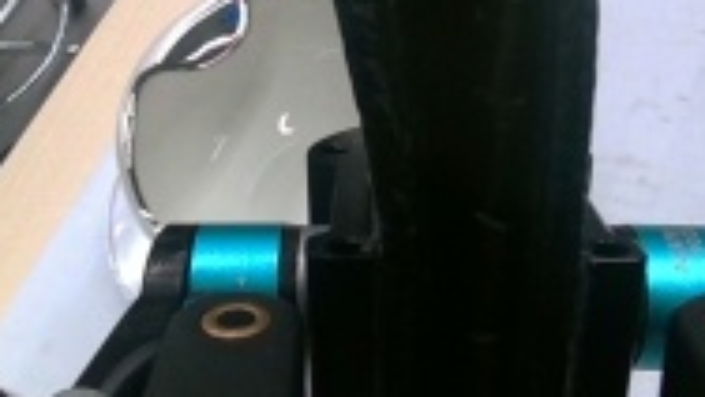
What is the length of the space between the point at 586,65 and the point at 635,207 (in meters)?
0.312

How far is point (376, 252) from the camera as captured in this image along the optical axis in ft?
0.278

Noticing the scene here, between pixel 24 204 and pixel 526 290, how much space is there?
0.432 m

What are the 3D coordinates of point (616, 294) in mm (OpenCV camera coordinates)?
(28, 10, 86)

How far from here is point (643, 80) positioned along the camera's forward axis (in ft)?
1.308

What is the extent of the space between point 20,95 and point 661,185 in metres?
1.179

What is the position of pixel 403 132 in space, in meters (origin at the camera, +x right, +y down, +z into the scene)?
(0.005, -0.006, 0.078)

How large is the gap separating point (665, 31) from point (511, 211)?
37.2 cm

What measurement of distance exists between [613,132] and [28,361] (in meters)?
0.303

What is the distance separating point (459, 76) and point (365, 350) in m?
0.031

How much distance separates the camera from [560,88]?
2.93 inches

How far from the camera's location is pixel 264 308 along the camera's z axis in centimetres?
8.2

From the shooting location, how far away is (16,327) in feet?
1.337

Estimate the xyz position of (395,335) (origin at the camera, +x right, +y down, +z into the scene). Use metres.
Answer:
(0.004, 0.014, 0.084)

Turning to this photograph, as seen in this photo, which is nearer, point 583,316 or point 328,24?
point 583,316

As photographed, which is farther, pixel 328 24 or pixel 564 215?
pixel 328 24

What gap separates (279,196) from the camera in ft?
1.251

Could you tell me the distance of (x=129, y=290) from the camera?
0.393 metres

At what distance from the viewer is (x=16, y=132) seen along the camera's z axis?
4.287 feet

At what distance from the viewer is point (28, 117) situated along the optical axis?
1.314 meters
